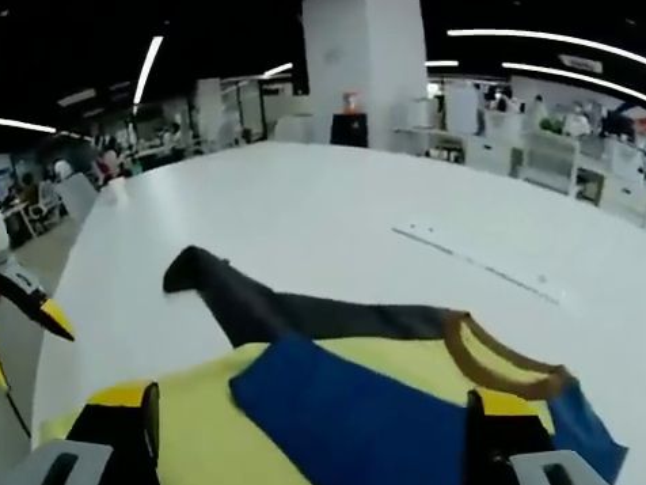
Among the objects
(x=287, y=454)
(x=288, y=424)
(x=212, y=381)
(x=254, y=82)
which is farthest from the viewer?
(x=254, y=82)

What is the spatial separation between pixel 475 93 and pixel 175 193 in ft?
7.42

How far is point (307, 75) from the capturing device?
3.32 metres

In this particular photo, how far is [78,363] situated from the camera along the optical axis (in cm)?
21.4

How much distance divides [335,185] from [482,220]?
36.6cm

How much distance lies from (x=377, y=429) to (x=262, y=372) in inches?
3.86

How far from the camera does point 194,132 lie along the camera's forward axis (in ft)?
15.76

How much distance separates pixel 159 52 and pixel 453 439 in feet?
19.38

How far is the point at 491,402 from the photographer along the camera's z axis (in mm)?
74

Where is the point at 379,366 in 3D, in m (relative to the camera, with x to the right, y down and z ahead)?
(0.047, 0.099, 0.214)

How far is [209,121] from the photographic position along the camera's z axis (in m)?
4.88

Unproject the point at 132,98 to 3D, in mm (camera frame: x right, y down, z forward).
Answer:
(-3850, -3043, 4435)

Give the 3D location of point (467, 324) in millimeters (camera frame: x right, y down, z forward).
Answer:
(142, 78, 248)

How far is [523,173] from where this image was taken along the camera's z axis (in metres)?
1.69

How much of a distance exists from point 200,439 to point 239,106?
577.1 cm

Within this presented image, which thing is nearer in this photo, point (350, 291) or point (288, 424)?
point (288, 424)

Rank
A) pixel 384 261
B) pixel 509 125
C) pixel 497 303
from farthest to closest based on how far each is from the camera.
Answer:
pixel 509 125 → pixel 384 261 → pixel 497 303

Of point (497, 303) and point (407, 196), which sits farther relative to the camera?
point (407, 196)

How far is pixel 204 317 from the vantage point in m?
0.29

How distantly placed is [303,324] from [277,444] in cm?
13.0

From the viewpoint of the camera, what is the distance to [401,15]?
2519 millimetres

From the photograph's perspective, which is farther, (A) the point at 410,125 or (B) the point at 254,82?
(B) the point at 254,82

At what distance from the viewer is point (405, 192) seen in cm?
62.9
